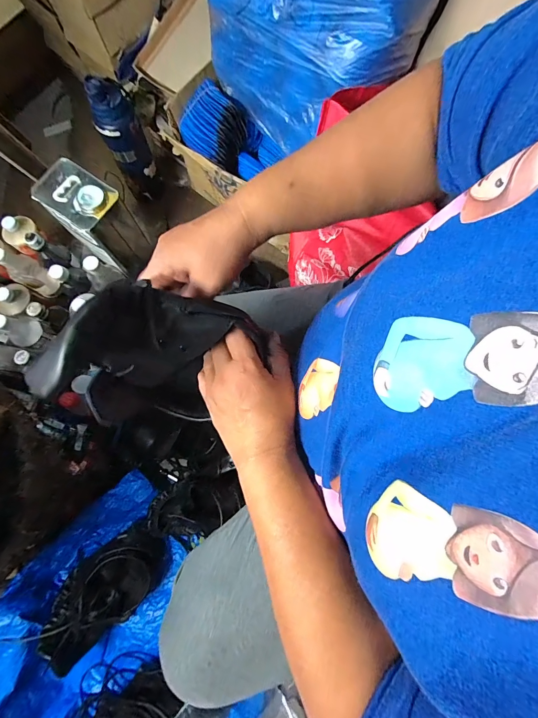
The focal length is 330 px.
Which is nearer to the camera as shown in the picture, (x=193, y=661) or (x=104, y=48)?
(x=193, y=661)

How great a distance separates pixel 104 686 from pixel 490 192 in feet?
3.356

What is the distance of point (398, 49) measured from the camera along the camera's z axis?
0.466 m

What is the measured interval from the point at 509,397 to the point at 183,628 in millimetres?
405

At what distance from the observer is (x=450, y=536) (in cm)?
15.3

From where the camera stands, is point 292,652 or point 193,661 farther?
point 193,661

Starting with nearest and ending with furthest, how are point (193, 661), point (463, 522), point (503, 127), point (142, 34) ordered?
point (463, 522), point (503, 127), point (193, 661), point (142, 34)

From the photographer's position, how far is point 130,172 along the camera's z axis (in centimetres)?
80.4

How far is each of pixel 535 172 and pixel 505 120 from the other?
7.8cm

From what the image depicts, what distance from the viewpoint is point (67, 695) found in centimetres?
67.4

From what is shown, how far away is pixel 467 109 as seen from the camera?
0.206 m

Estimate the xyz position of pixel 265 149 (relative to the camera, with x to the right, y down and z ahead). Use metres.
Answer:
(-0.007, -0.445, 0.693)

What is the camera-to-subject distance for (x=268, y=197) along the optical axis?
26.3cm

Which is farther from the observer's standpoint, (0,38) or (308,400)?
(0,38)

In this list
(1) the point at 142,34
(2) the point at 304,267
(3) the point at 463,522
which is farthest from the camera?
(1) the point at 142,34

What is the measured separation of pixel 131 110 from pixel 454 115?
70.3cm

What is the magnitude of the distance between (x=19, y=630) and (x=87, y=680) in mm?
219

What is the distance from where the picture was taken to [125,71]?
2.568ft

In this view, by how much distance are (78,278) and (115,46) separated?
521 millimetres

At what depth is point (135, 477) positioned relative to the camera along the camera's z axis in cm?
71.8

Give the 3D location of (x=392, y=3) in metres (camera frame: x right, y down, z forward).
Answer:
(0.156, -0.451, 0.414)

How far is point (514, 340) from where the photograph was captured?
0.470 ft

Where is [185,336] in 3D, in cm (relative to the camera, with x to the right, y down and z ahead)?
(-6.9, -1.9, 26.8)
